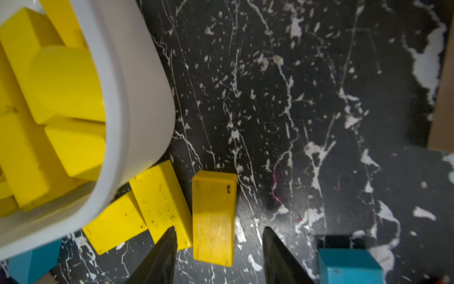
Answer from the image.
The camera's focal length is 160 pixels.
need the TCP aimed at the small blue block located at (346, 265), camera frame up or down?
Answer:
Down
left or right for the small blue block located at (346, 265)
Answer:
Right
How far away from the viewer does the small blue block located at (346, 265) sit?
Answer:
0.095 m
